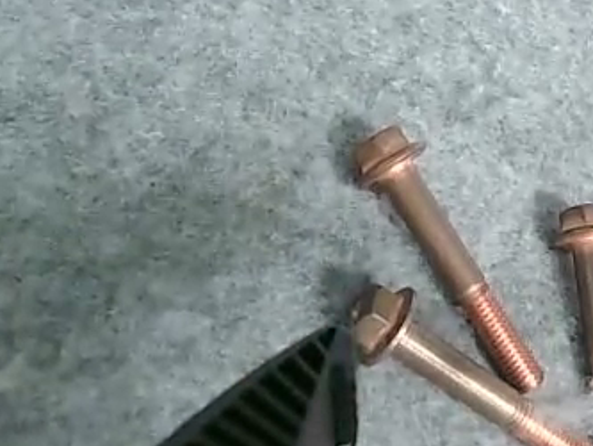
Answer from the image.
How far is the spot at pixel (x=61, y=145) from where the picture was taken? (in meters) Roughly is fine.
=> Its depth is about 0.20 meters.
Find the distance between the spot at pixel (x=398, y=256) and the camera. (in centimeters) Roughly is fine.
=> About 22 centimeters.
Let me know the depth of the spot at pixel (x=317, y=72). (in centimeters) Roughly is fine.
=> Looks like 23 centimeters.
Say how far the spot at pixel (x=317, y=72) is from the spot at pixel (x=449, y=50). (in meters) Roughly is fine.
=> Close to 0.05 meters.
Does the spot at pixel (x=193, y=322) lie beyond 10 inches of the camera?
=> Nope.
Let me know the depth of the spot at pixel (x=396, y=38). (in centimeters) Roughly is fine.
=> 25 centimeters or so.
